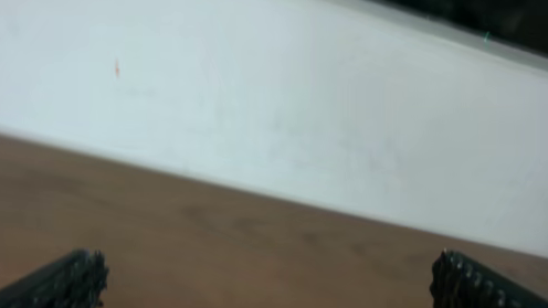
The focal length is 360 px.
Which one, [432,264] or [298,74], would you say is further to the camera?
[432,264]

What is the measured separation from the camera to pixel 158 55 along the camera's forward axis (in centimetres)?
56.7

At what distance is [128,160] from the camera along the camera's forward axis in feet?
2.11

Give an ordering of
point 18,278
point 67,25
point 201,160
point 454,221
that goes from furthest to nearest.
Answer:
point 454,221 > point 201,160 > point 67,25 > point 18,278

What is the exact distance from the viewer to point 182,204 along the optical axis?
589 millimetres

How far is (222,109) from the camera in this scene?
613mm

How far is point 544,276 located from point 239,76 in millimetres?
728

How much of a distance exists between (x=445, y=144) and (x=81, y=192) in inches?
24.79

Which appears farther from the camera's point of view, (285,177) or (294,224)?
(285,177)

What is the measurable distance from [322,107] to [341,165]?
0.399 ft

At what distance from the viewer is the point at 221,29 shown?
55.5cm

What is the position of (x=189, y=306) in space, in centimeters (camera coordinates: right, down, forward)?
(-10.1, 18.1, 42.8)

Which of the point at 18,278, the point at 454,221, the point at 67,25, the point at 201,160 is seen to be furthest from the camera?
the point at 454,221

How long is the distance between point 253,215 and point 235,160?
0.351 feet

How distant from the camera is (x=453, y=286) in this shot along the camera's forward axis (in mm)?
92

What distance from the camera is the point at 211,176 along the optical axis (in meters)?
0.67

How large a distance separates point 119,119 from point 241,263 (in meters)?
0.32

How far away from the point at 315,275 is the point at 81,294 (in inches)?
19.15

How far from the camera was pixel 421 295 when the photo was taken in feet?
1.87

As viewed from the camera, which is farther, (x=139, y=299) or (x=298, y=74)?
(x=298, y=74)

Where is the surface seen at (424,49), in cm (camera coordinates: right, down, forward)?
(24.8, -17.3, 58.8)

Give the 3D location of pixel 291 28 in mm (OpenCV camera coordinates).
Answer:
(27, -199, 561)

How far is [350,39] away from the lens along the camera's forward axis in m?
0.57
